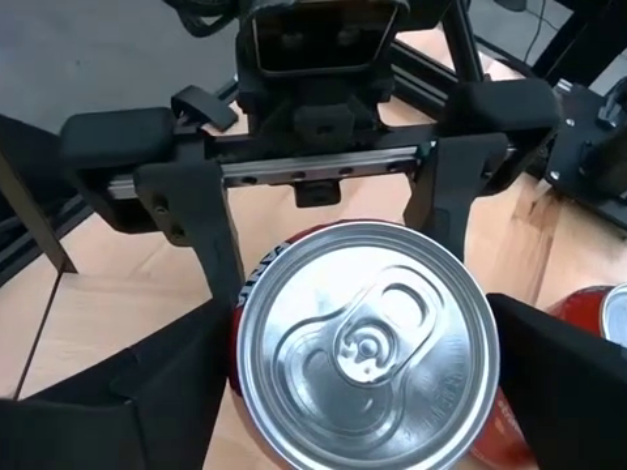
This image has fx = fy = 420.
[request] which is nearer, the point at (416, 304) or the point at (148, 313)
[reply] point at (416, 304)
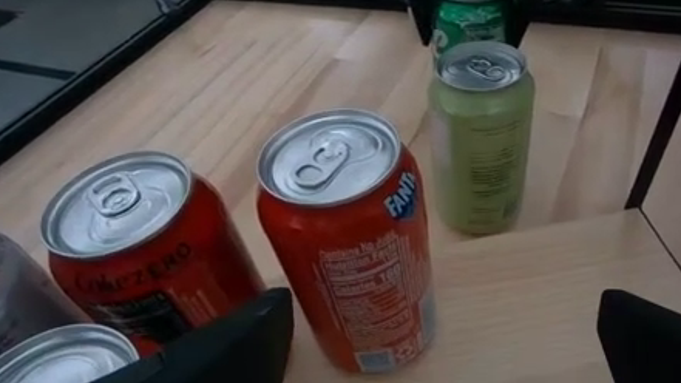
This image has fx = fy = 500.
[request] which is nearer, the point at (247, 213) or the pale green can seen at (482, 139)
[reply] pale green can seen at (482, 139)
